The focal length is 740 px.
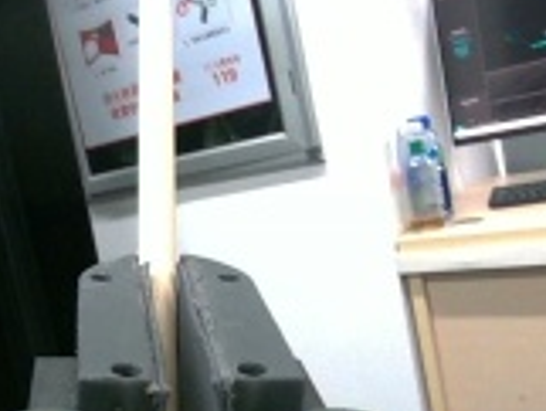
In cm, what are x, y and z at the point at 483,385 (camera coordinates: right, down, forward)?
(37.8, 33.6, 146.5)

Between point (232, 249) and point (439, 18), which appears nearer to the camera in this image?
point (232, 249)

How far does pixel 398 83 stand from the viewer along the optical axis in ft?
5.12

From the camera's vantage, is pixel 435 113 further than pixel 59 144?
Yes

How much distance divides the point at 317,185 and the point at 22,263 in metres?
0.65

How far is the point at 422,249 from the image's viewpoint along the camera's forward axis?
4.738 feet

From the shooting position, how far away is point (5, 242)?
1.52 meters

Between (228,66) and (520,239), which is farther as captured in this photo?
(228,66)

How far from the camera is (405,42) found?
5.296 ft

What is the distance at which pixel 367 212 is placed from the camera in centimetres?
146.6

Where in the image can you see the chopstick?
(157, 120)

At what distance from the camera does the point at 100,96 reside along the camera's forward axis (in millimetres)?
1659

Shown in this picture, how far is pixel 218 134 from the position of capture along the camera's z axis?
154.5 cm

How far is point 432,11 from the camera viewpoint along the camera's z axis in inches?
69.09

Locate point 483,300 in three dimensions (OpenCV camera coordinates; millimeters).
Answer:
(364, 174, 1430)

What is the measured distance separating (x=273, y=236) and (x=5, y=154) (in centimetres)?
60.8

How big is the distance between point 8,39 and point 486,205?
1051 millimetres

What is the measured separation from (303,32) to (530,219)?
1.735 feet
